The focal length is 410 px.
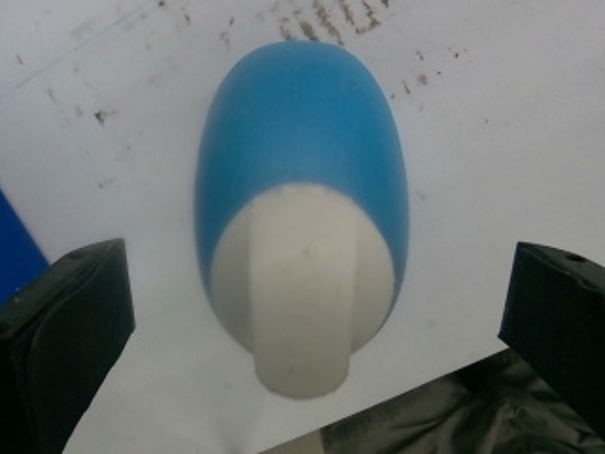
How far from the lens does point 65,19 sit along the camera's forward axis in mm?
232

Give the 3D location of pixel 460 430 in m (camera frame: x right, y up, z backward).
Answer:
(0.167, -0.217, -0.447)

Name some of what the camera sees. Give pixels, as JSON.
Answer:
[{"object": "white cap", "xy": [303, 284]}]

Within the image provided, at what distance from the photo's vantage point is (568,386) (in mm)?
81

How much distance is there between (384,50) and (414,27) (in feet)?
0.07

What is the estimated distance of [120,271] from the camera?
92mm

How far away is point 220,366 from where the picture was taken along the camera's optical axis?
0.932 ft

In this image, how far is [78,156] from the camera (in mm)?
250

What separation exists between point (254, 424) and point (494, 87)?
0.27m

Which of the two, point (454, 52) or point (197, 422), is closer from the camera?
point (454, 52)

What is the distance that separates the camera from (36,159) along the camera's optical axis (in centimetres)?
25.0

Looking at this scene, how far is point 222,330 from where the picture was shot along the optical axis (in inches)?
10.94

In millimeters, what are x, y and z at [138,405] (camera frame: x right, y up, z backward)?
(-120, -131, -291)

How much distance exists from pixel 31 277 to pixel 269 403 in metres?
0.18

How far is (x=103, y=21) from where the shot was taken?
0.23 metres

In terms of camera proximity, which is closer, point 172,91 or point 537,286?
point 537,286

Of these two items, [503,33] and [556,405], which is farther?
[556,405]

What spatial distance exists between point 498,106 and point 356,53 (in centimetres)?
8.9
